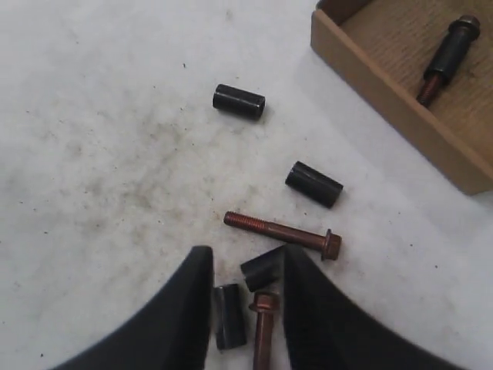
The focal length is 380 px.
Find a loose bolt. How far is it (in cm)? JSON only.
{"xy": [263, 324], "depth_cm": 21.8}
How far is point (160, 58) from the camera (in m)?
0.286
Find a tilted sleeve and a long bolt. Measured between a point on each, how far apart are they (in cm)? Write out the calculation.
Tilted sleeve: pixel (266, 267), depth ≈ 22.4 cm
Long bolt: pixel (281, 232), depth ≈ 23.3 cm
Difference across the image ≈ 2.1 cm
Depth difference = 23.3 − 22.4 = 0.9 cm
Straight-line distance = √(difference across the image² + depth difference²) = √(2.1² + 0.9²) = 2.3 cm
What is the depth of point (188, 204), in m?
0.253
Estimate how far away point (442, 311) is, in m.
0.223
